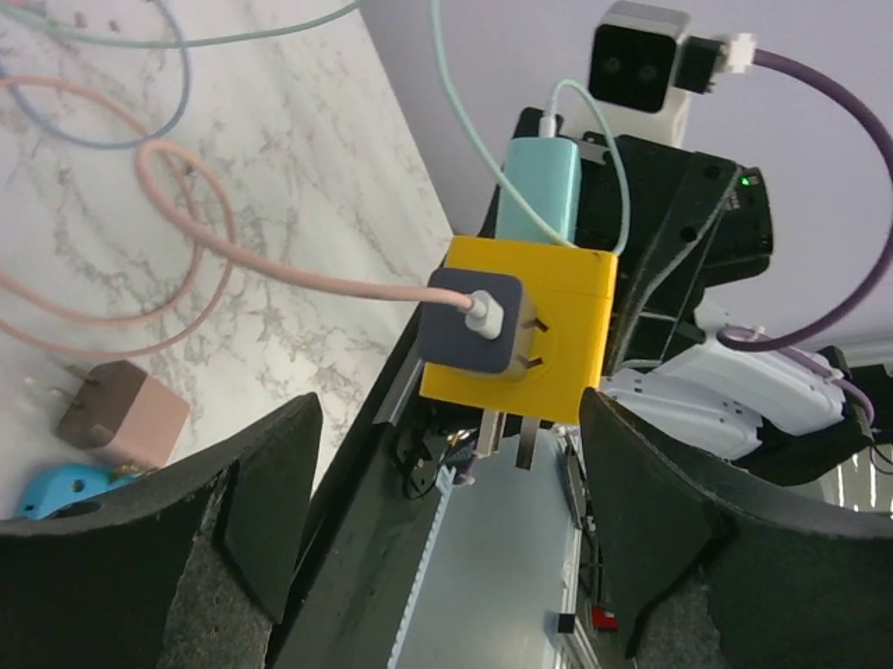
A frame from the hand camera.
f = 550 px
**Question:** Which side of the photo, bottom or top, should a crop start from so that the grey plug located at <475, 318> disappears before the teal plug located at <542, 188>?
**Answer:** bottom

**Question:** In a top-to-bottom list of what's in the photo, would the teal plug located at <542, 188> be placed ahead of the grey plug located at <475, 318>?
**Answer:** yes

